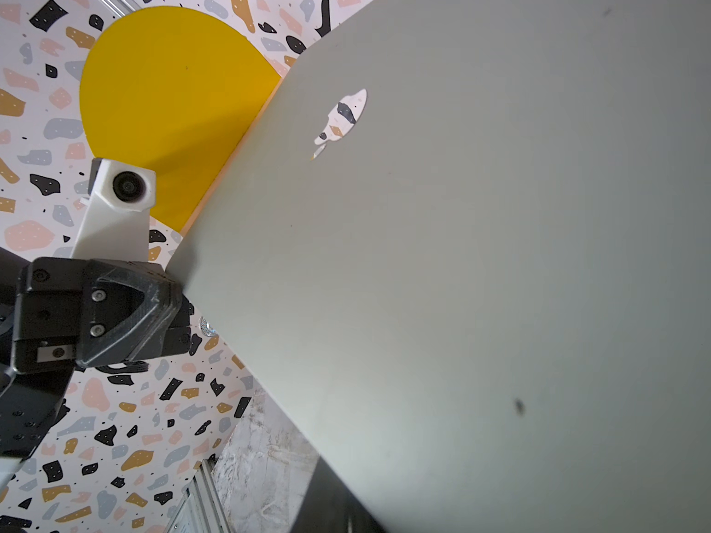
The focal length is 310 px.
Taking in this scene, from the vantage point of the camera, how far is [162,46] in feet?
0.924

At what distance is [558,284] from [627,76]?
0.169ft

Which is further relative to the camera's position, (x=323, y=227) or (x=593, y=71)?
(x=323, y=227)

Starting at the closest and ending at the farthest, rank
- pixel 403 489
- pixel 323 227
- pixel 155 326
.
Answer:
pixel 403 489
pixel 323 227
pixel 155 326

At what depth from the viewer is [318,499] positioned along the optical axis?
0.065 m

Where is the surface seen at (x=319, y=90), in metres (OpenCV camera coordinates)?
(-0.024, -0.108, 0.202)

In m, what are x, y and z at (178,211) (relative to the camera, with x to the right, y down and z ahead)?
(-0.183, -0.053, 0.316)

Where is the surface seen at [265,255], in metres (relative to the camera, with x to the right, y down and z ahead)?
(-0.042, -0.005, 0.145)

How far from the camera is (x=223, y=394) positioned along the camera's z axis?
2.665 feet

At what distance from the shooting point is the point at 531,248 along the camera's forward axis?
0.210ft

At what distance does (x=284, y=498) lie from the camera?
1.937ft

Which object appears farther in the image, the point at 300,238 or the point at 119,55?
the point at 119,55

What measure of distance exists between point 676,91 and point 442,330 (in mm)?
65

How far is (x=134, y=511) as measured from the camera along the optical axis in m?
0.731

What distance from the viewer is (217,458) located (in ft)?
2.698

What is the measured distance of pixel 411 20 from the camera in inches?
6.40

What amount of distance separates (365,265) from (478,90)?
0.215ft

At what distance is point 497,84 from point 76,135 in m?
0.750

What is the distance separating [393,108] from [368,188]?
42 millimetres

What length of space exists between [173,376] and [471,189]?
84.2 cm

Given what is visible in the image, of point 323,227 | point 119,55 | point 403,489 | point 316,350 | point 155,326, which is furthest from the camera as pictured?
point 119,55

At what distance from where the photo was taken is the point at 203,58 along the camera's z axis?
30.3 centimetres

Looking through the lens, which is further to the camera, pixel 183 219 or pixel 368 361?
pixel 183 219
